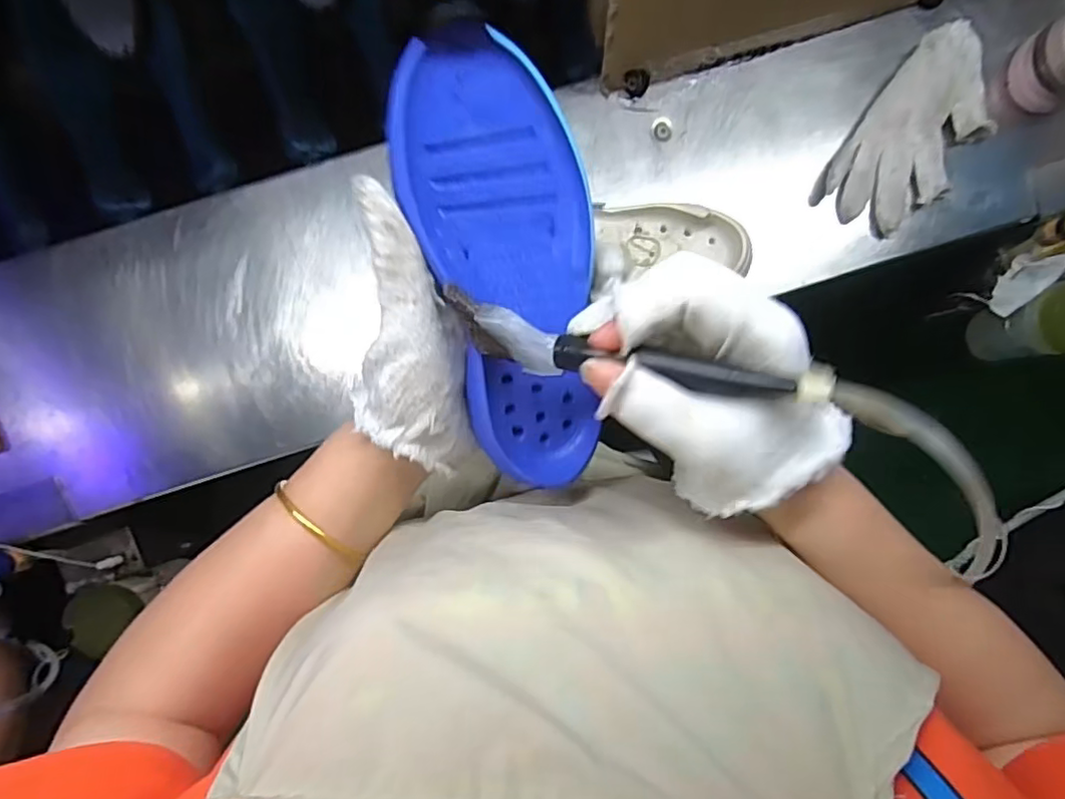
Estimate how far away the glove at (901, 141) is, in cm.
56.4
